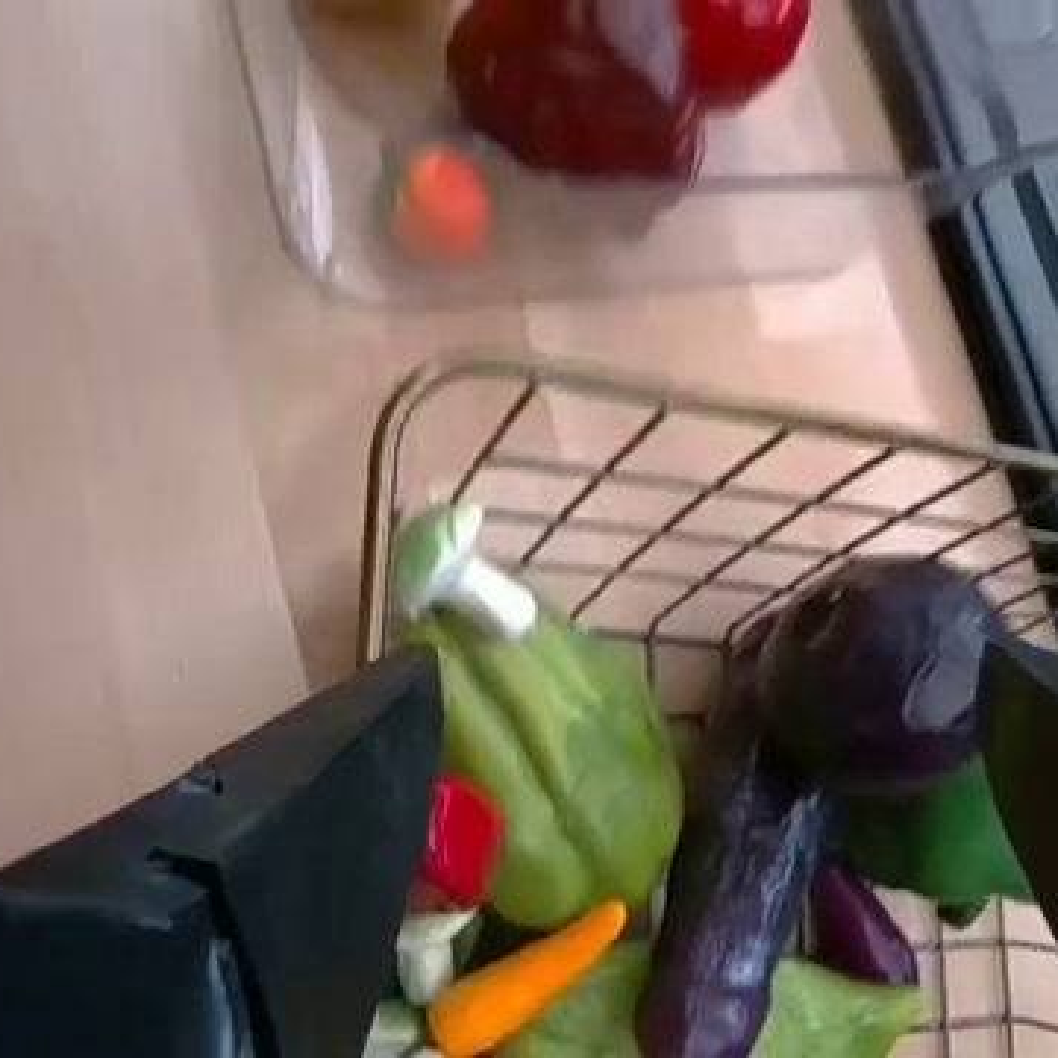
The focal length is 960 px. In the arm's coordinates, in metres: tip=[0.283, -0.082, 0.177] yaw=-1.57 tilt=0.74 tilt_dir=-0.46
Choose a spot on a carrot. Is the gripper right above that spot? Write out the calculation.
Carrot: pixel (527, 985)
Where the gripper would land: (401, 761)
Error right in the picture ≈ 0.026 m
Error up in the picture ≈ -0.054 m
Picture right, in the arm's axes = (cos(yaw), sin(yaw)) = (cos(-1.57), sin(-1.57)) = (0.001, -1.000)
Picture up, in the arm's axes = (-sin(yaw), cos(yaw)) = (1.000, 0.001)
Move = error right × picture right + error up × picture up = 0.026 × (0.001, -1.000) + (-0.054) × (1.000, 0.001) = (-0.054, -0.026) m
New position = tip + move = (0.283, -0.082) + (-0.054, -0.026) = (0.229, -0.108) m
Distance to move = √((-0.054)² + (-0.026)²) = 0.060 m
Lined up (within 0.02 m)? 0.060 ≥ 0.02, so no
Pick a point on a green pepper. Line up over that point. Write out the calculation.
Green pepper: pixel (542, 747)
Where the gripper would land: (401, 761)
Error right in the picture ≈ 0.022 m
Error up in the picture ≈ 0.001 m
Picture right, in the arm's axes = (cos(yaw), sin(yaw)) = (cos(-1.57), sin(-1.57)) = (0.001, -1.000)
Picture up, in the arm's axes = (-sin(yaw), cos(yaw)) = (1.000, 0.001)
Move = error right × picture right + error up × picture up = 0.022 × (0.001, -1.000) + 0.001 × (1.000, 0.001) = (0.001, -0.022) m
New position = tip + move = (0.283, -0.082) + (0.001, -0.022) = (0.284, -0.104) m
Distance to move = √(0.001² + (-0.022)²) = 0.022 m
Lined up already (within 0.02 m)? 0.022 ≥ 0.02, so no
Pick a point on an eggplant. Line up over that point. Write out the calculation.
Eggplant: pixel (868, 677)
Where the gripper would land: (401, 761)
Error right in the picture ≈ 0.098 m
Error up in the picture ≈ 0.019 m
Picture right, in the arm's axes = (cos(yaw), sin(yaw)) = (cos(-1.57), sin(-1.57)) = (0.001, -1.000)
Picture up, in the arm's axes = (-sin(yaw), cos(yaw)) = (1.000, 0.001)
Move = error right × picture right + error up × picture up = 0.098 × (0.001, -1.000) + 0.019 × (1.000, 0.001) = (0.019, -0.098) m
New position = tip + move = (0.283, -0.082) + (0.019, -0.098) = (0.302, -0.180) m
Distance to move = √(0.019² + (-0.098)²) = 0.100 m
Lined up already (within 0.02 m)? 0.100 ≥ 0.02, so no
